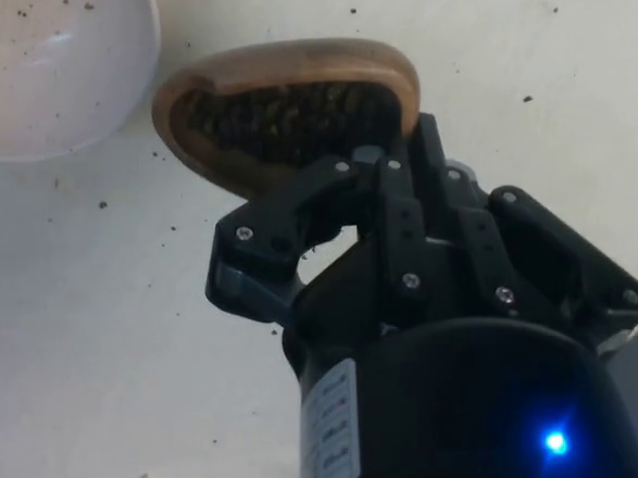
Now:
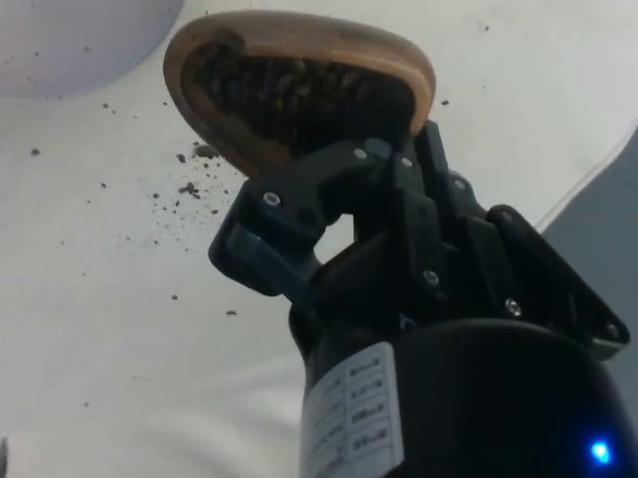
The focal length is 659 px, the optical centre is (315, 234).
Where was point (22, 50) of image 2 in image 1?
[46, 113]
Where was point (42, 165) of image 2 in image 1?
[113, 215]
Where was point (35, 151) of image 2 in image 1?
[103, 204]
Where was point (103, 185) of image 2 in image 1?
[173, 227]
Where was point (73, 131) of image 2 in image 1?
[130, 181]
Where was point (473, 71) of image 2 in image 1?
[552, 59]
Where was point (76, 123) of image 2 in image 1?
[131, 173]
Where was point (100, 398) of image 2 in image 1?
[226, 433]
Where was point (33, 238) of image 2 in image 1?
[121, 283]
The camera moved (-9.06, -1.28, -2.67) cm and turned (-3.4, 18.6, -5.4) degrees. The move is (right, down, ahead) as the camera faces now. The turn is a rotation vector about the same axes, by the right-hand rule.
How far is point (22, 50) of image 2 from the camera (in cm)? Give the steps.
In image 1: (46, 113)
Lens distortion: small
Corrected for the turn = (46, 113) rotated by (3.4, -18.6, 5.4) degrees = (-242, -2)
Shift in x = -242 − 22 = -264 px
Pixels from centre = -242 − 315 = -557 px
Depth = (focal length × move right − pixels from centre × move ahead) / shift = (659 × (-9.06) − (-557) × (-2.67)) / (-264) = (-5970.54 − 1487.19) / (-264) = -7457.73 / (-264) = 28.2 cm
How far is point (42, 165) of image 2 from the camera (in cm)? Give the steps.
In image 1: (113, 215)
Lens distortion: small
Corrected for the turn = (113, 215) rotated by (3.4, -18.6, 5.4) degrees = (-154, 135)
Shift in x = -154 − 42 = -196 px
Pixels from centre = -154 − 315 = -469 px
Depth = (focal length × move right − pixels from centre × move ahead) / shift = (659 × (-9.06) − (-469) × (-2.67)) / (-196) = (-5970.54 − 1252.23) / (-196) = -7222.77 / (-196) = 36.9 cm
